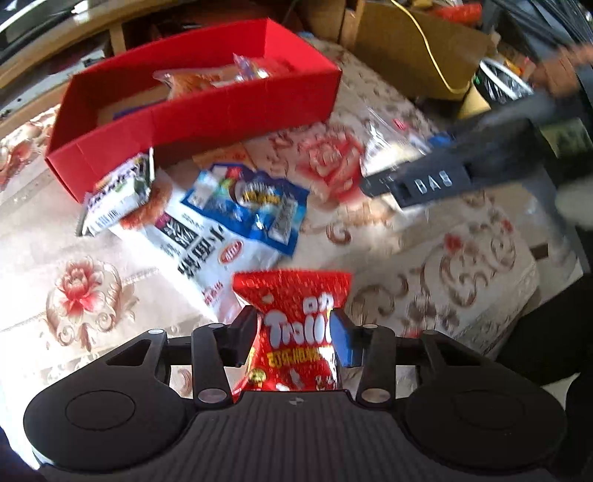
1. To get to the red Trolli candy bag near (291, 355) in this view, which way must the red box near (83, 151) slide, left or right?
right
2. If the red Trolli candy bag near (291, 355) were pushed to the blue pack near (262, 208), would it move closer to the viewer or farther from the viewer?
farther
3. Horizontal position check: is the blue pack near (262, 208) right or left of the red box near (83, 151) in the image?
right
